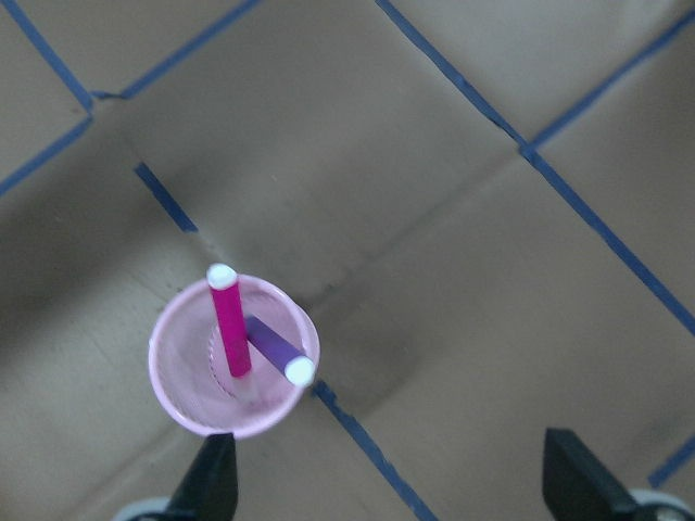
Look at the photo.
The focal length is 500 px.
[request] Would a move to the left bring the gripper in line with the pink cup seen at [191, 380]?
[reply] Yes
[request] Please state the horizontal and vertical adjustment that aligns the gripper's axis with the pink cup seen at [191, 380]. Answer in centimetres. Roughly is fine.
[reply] Left: 11 centimetres, down: 3 centimetres
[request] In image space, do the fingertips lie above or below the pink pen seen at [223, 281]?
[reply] Below
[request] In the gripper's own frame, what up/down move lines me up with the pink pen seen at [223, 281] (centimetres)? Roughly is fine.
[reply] Up: 4 centimetres
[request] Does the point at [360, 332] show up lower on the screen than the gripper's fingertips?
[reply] No
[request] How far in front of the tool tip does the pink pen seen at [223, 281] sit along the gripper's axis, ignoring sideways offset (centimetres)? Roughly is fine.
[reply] 11 centimetres
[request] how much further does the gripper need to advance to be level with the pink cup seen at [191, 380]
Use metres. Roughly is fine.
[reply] 0.15 metres
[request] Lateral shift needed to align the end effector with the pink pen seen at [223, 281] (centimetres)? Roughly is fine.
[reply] Left: 8 centimetres
